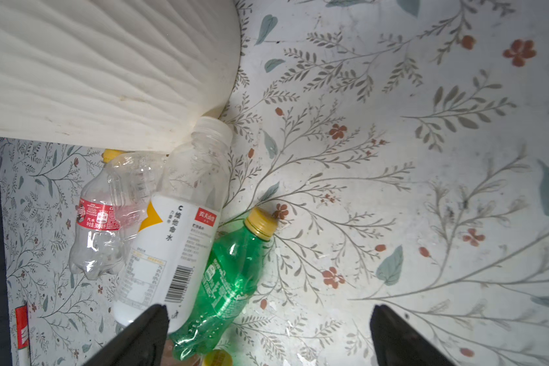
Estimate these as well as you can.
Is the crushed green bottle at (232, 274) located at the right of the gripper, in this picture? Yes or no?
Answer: no
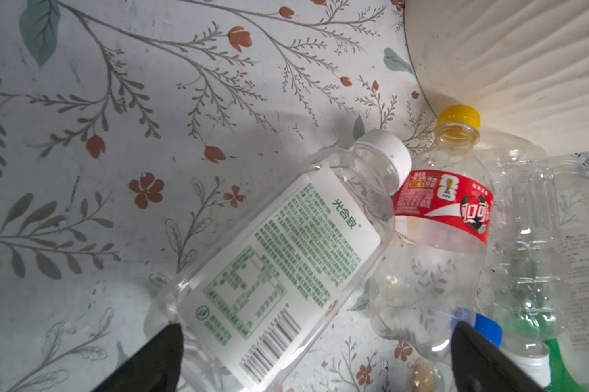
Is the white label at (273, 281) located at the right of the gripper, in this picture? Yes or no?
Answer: no
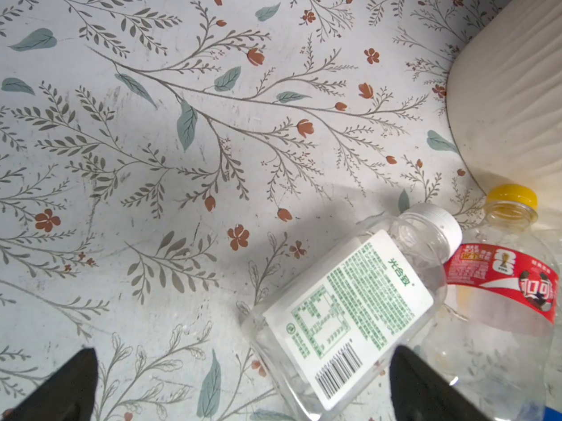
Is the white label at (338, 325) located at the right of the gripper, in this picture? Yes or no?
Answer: yes
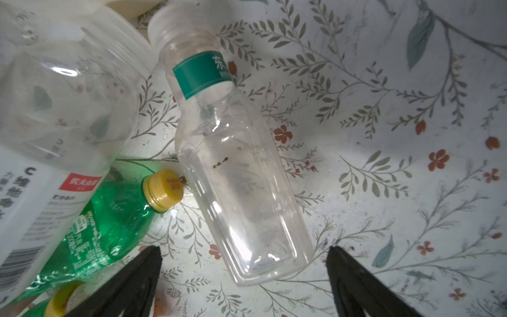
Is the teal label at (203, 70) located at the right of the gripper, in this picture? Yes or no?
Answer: no
